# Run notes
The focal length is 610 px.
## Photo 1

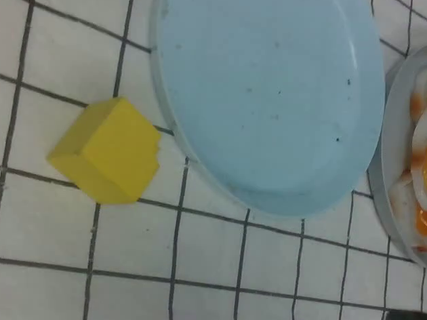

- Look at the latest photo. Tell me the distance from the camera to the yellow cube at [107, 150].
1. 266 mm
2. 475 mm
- 1.
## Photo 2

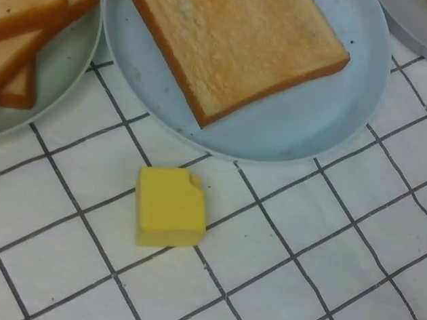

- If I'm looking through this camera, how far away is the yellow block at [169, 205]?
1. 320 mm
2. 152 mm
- 1.
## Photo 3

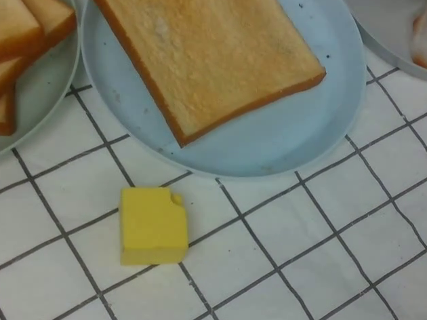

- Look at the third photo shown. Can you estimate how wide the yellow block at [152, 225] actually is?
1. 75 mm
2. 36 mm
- 2.
